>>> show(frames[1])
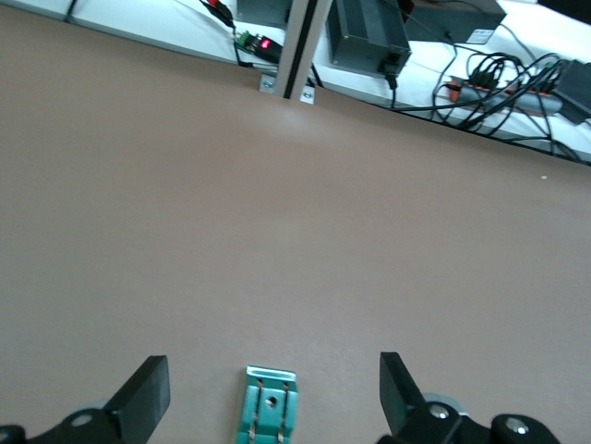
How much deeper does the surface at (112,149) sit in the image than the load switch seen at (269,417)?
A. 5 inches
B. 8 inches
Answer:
A
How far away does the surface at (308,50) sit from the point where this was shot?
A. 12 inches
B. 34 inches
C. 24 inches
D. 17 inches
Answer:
D
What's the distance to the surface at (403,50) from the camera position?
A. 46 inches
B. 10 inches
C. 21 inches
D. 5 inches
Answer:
C
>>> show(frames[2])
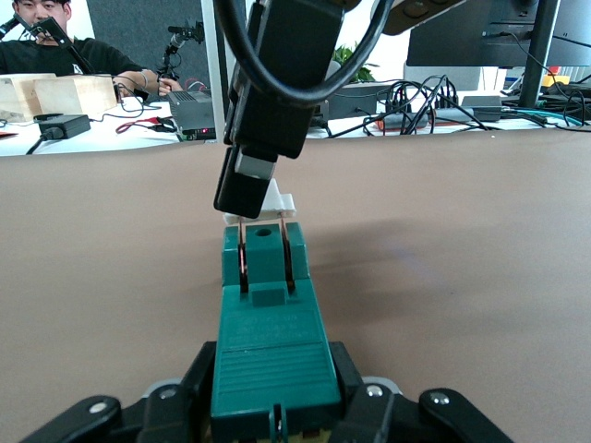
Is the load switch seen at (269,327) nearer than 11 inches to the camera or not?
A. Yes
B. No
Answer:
A
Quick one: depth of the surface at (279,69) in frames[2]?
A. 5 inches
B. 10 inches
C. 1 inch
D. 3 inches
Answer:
A
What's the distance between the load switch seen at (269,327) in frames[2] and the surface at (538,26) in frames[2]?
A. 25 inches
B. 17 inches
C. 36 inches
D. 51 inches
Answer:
C
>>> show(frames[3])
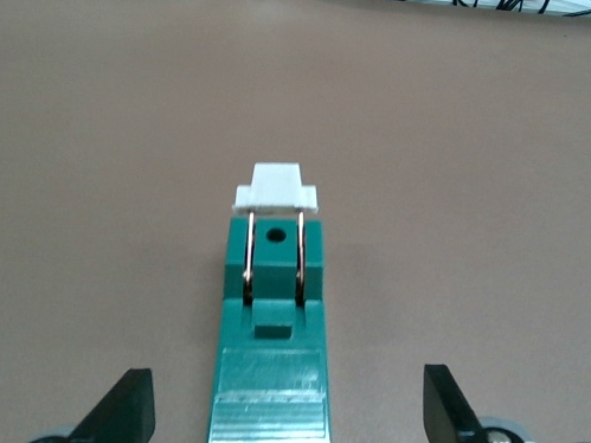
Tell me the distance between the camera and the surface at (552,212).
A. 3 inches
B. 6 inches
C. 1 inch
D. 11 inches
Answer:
D
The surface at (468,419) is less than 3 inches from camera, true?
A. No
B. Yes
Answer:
A
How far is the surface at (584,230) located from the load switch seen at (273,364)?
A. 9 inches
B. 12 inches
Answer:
A
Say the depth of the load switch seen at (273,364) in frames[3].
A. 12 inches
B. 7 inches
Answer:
B
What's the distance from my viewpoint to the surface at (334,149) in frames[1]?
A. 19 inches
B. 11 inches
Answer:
A
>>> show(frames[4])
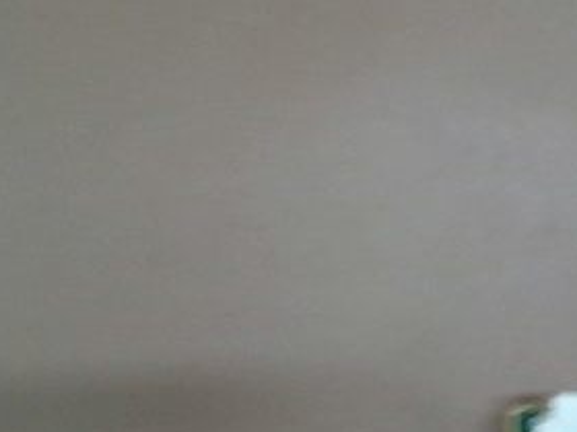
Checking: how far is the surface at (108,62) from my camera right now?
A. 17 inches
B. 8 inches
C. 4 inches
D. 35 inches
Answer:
A
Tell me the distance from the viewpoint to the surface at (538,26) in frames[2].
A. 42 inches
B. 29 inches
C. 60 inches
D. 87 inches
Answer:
B
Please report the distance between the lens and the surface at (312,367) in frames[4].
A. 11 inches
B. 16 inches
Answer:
B
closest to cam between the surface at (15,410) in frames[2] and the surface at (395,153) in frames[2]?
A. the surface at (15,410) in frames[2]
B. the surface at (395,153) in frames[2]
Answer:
A
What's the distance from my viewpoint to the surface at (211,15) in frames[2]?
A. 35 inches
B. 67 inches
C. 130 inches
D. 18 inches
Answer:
D
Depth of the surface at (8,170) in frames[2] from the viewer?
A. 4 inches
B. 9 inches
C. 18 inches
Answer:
C
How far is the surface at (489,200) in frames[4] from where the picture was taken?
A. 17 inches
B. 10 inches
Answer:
A
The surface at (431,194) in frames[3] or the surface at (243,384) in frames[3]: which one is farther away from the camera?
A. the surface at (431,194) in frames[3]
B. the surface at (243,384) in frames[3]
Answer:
A
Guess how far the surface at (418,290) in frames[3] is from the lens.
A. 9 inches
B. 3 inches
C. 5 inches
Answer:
A
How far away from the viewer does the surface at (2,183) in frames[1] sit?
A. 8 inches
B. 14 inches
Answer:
B
